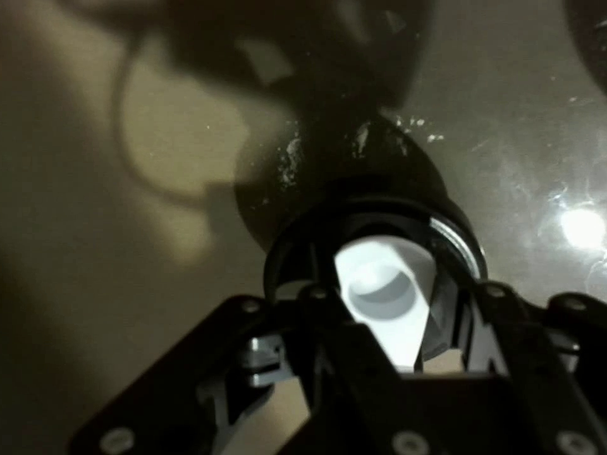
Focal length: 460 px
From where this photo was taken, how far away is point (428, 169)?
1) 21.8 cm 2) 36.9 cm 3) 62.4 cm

1

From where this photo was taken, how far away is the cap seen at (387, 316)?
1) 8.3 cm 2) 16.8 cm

2

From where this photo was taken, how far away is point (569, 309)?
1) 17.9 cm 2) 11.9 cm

2

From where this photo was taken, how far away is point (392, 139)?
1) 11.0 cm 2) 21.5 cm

2

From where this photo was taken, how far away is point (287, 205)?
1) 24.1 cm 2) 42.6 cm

1

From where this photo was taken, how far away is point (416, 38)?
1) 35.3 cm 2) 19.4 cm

2

